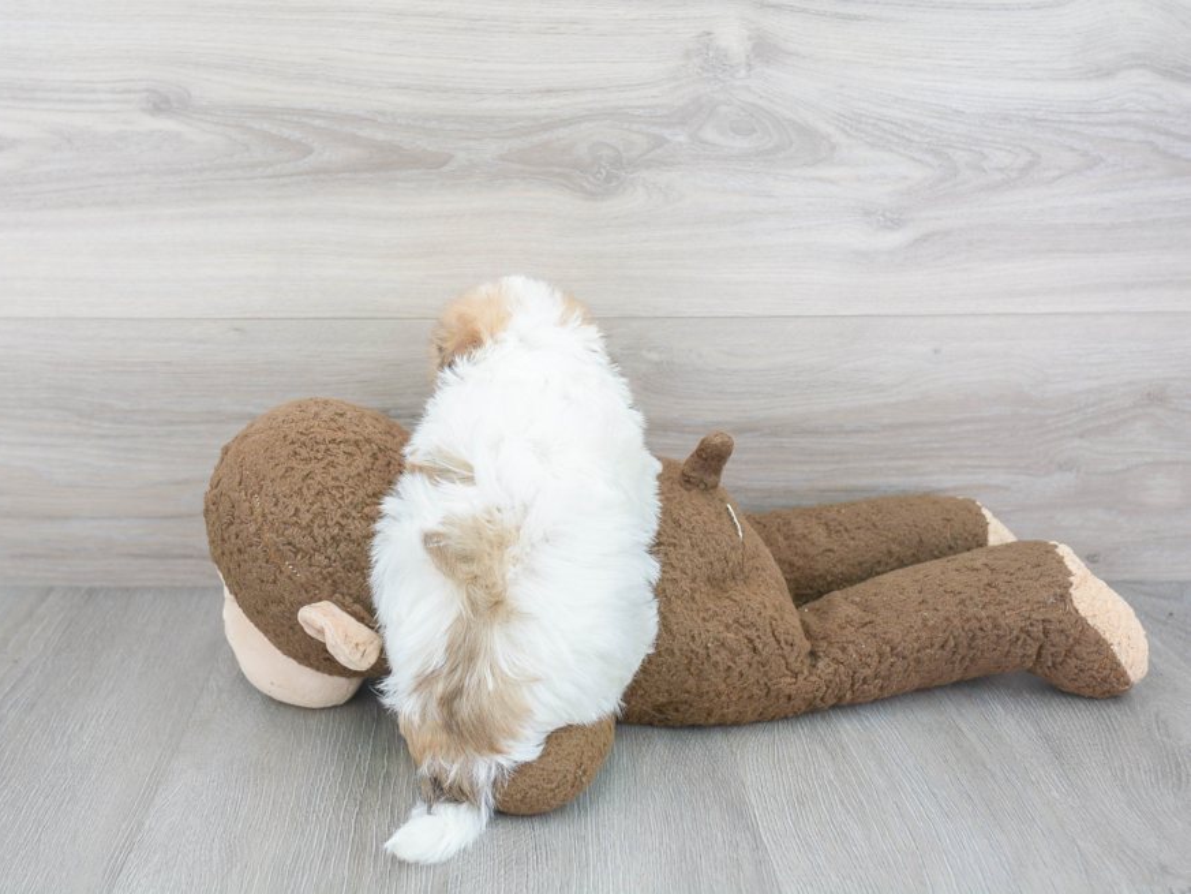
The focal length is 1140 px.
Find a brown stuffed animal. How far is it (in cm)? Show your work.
Position in the image: (710, 591)
Endpoints: (212, 550), (1139, 632)
Apparent size = sqrt((1139 - 212)^2 + (632 - 550)^2) = 931 px
Actual size ≈ 53.4 cm
Distance = focal length * actual size / apparent size = 1140 * 53.4 / 931 = 65.4 cm
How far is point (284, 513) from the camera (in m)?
0.609
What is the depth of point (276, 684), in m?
0.677
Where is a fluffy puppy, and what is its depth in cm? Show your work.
Position in the image: (510, 550)
Endpoints: (465, 845), (551, 288)
Apparent size = sqrt((551 - 465)^2 + (845 - 288)^2) = 564 px
Actual size ≈ 28.1 cm
Distance = focal length * actual size / apparent size = 1140 * 28.1 / 564 = 56.8 cm
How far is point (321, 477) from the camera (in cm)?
61.2
